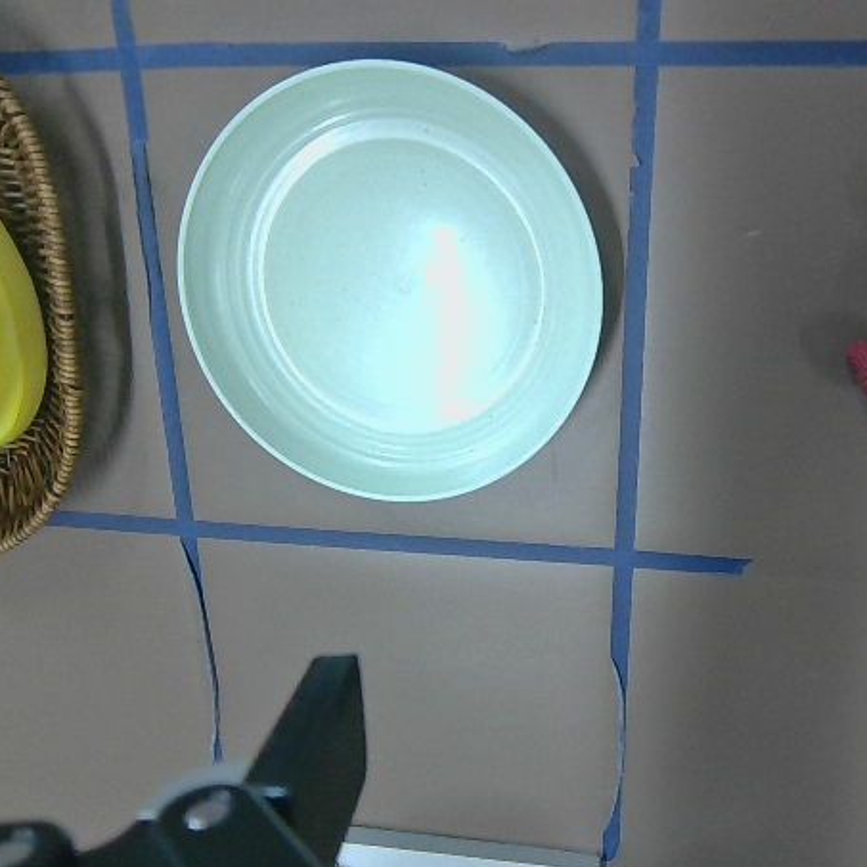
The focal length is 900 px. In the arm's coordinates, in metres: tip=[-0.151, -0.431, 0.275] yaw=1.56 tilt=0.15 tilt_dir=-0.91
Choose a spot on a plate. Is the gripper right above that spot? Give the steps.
Plate: at (389, 266)
Spot straight below the gripper: (670, 365)
Gap right in the picture ≈ -0.130 m
Gap up in the picture ≈ 0.048 m
Picture right, in the arm's axes = (cos(yaw), sin(yaw)) = (cos(1.56), sin(1.56)) = (0.011, 1.000)
Picture up, in the arm's axes = (-sin(yaw), cos(yaw)) = (-1.000, 0.011)
Move = gap right × picture right + gap up × picture up = -0.130 × (0.011, 1.000) + 0.048 × (-1.000, 0.011) = (-0.049, -0.129) m
New position = tip + move = (-0.151, -0.431) + (-0.049, -0.129) = (-0.200, -0.560) m
Length of the move = √((-0.049)² + (-0.129)²) = 0.138 m
Lined up (within 0.02 m)? 0.138 ≥ 0.02, so no
